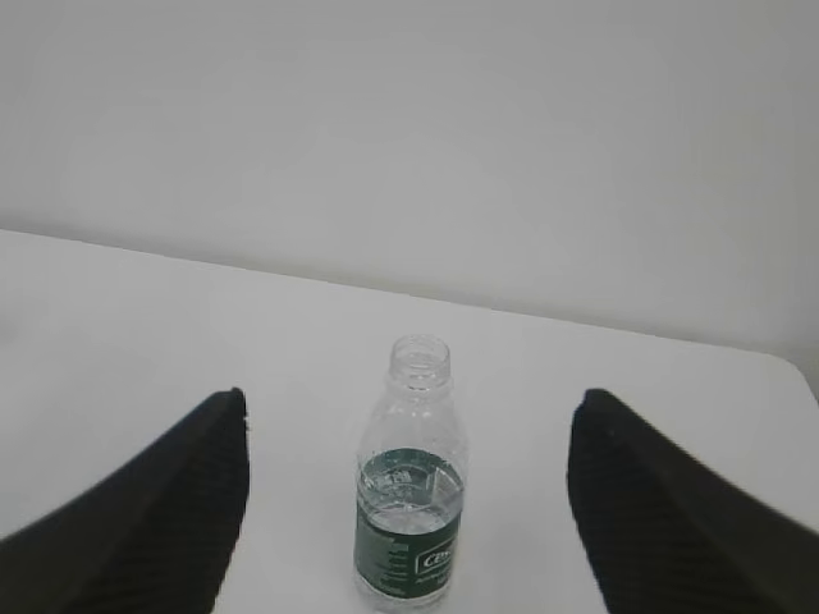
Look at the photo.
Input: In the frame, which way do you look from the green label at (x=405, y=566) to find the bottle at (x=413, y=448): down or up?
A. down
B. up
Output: B.
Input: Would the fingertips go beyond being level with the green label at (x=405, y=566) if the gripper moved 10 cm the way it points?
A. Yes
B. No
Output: B.
